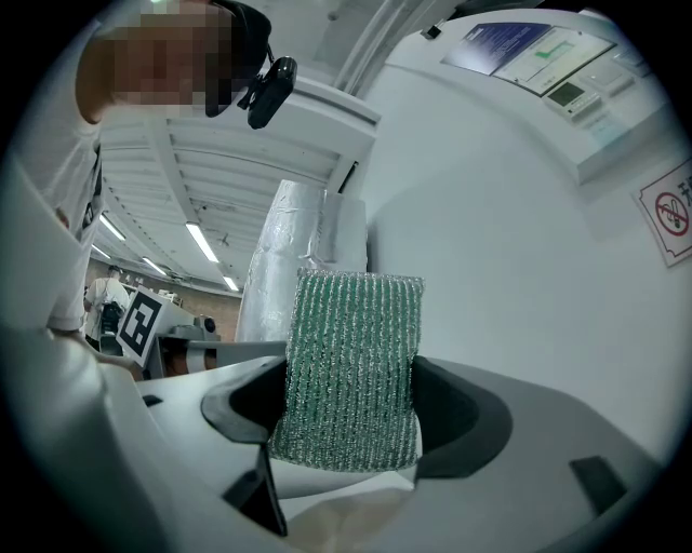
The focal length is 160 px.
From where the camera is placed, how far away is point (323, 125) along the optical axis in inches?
34.59

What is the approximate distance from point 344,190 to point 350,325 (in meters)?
1.529

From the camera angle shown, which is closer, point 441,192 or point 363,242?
point 441,192

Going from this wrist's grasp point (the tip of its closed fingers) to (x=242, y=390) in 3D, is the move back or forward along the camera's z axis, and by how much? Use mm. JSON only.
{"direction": "back", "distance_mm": 50}

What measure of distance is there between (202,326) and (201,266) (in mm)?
4962

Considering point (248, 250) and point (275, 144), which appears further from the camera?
point (248, 250)

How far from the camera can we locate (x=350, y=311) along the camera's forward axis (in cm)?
10.7

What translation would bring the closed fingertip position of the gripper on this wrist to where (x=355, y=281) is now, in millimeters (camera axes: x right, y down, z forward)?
(12, -49, 7)

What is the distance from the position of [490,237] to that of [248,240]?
3.135 m

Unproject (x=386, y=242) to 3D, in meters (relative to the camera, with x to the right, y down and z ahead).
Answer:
(0.148, -0.127, 0.603)

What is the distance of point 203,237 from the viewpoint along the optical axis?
6.082 ft

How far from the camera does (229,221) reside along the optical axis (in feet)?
7.021

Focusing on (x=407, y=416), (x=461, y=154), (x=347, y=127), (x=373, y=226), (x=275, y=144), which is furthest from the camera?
(x=275, y=144)

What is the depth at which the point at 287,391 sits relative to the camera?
0.087 metres

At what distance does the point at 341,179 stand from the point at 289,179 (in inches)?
24.26

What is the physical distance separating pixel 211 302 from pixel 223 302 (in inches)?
17.07

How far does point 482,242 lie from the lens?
27.5 centimetres

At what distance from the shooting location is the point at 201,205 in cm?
176.6

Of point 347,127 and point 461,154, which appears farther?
point 347,127

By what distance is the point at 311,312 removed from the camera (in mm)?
109

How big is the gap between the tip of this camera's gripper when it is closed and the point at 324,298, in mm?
39

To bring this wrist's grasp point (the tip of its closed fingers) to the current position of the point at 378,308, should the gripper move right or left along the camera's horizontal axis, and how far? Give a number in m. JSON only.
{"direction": "right", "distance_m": 0.028}

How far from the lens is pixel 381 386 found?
88 millimetres

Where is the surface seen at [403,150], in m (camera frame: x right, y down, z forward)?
(0.254, -0.568, 0.611)

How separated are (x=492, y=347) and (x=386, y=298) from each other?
27.2 cm

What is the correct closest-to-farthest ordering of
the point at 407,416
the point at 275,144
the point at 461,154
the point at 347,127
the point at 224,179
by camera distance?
the point at 407,416, the point at 461,154, the point at 347,127, the point at 275,144, the point at 224,179

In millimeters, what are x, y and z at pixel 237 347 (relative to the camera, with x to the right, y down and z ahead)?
(-94, 61, 117)
